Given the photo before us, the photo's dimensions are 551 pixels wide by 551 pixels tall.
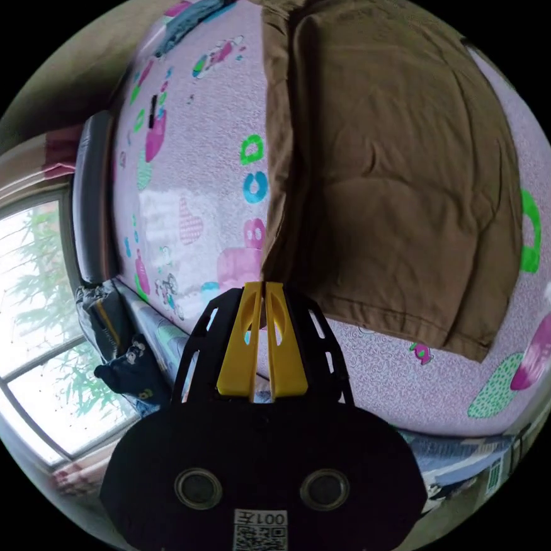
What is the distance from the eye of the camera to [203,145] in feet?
0.800

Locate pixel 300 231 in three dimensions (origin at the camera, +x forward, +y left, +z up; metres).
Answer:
(0.203, -0.030, 0.052)

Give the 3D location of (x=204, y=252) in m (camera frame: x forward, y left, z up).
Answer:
(0.309, 0.132, 0.045)

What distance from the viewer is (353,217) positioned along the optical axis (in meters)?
0.171

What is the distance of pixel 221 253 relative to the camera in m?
0.287

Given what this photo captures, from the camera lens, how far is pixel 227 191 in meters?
0.247

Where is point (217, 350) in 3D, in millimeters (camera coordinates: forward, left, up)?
(71, 26, -33)

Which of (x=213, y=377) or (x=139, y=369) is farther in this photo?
(x=139, y=369)

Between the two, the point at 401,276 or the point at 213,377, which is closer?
the point at 213,377

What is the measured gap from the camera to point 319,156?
169mm

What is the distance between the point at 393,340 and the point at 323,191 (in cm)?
19.7

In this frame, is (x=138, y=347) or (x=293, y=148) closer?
(x=293, y=148)

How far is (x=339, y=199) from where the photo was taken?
0.173m

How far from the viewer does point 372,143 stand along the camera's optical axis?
0.444 ft

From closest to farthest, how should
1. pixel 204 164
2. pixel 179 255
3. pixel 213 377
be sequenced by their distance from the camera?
pixel 213 377 < pixel 204 164 < pixel 179 255

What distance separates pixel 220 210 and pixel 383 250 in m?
0.235

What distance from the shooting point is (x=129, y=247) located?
1.853 feet

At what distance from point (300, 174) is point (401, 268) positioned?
14.8 centimetres

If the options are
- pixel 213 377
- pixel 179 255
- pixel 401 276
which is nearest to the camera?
pixel 213 377

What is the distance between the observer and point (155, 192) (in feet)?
1.157

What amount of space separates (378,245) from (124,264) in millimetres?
976

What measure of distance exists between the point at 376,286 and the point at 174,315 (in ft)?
1.667

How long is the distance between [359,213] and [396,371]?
210 mm
